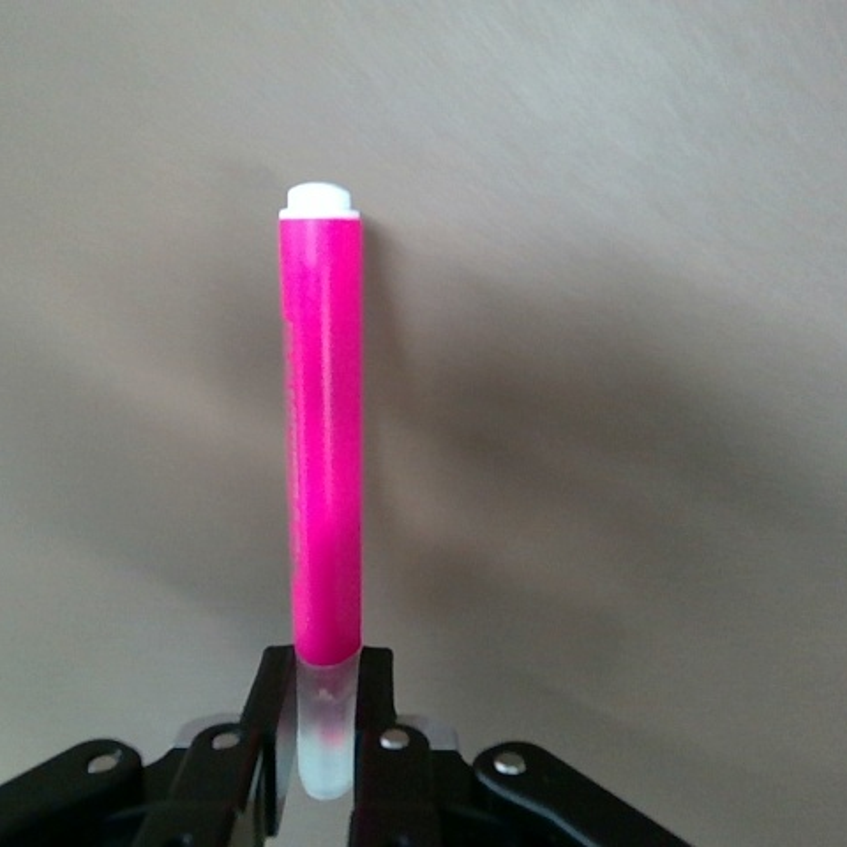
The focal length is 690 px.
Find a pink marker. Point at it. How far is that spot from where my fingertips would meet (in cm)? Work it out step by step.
Where the fingertips would meet: at (326, 689), depth ≈ 16.4 cm
Pink marker: at (325, 459), depth ≈ 13.2 cm
Ahead = object depth - fingertip depth = 13.2 - 16.4 = -3.2 cm
Right of the fingertips ≈ 0.2 cm
Down from the fingertips ≈ -5.7 cm
Distance = sqrt(ahead^2 + right^2 + down^2) = sqrt((-3.2)^2 + 0.2^2 + (-5.7)^2) = 6.5 cm
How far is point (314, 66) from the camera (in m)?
0.148
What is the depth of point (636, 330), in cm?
14.9
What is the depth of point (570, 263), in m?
0.148
